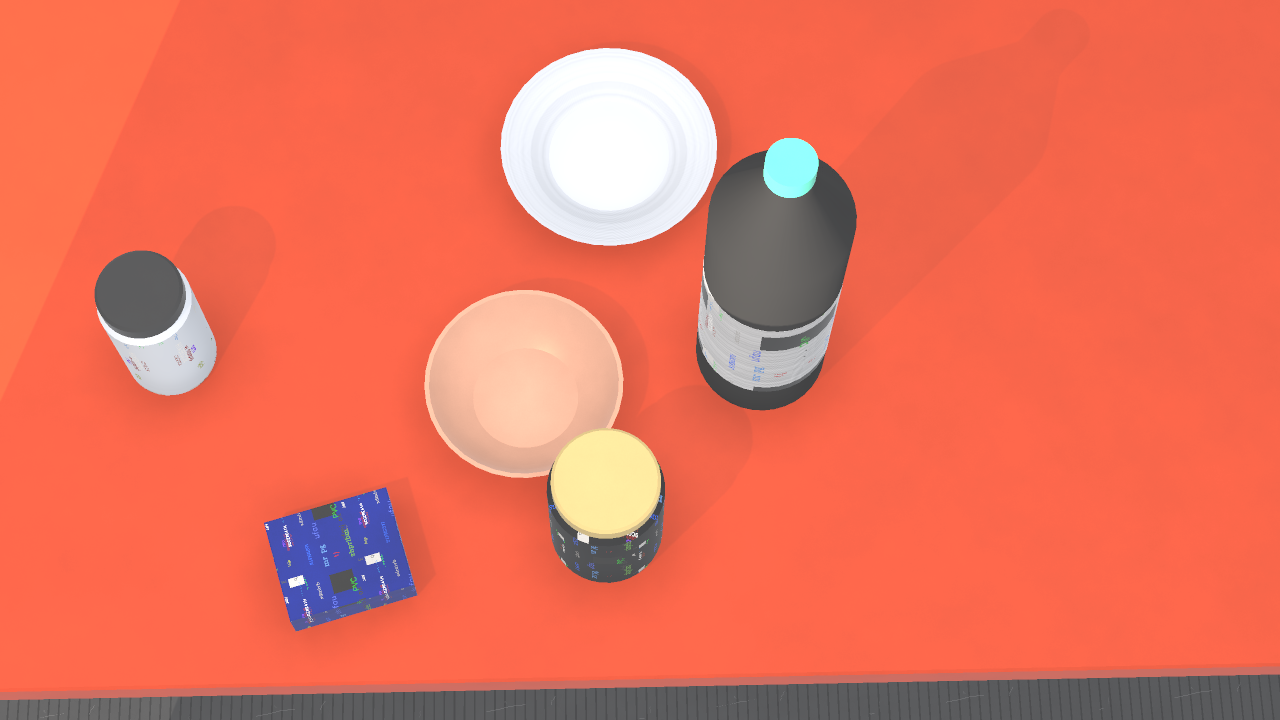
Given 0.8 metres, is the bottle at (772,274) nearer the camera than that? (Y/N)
N
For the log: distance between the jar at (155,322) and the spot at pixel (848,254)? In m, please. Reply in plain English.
Around 0.44 metres, point to point.
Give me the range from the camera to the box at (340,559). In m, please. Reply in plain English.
It's 1.52 metres away.
